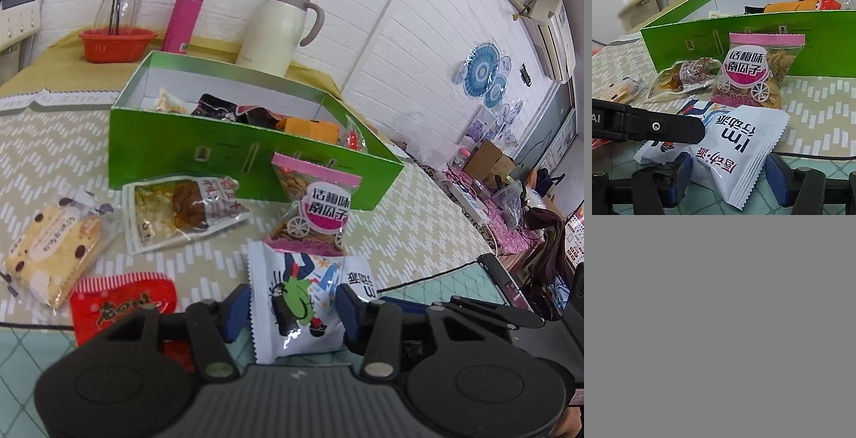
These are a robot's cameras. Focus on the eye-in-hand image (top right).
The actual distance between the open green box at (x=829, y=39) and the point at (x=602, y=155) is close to 9.6 in.
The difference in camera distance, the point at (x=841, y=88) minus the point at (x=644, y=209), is 5.8 in.
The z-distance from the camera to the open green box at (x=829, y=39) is 8.2 in.
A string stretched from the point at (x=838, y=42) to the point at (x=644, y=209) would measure 8.2 in.
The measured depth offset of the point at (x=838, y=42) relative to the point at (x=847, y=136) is 1.5 in.
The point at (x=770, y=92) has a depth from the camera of 7.9 in.
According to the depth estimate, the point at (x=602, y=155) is 8.9 in from the camera.
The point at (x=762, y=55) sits 7.7 in from the camera.
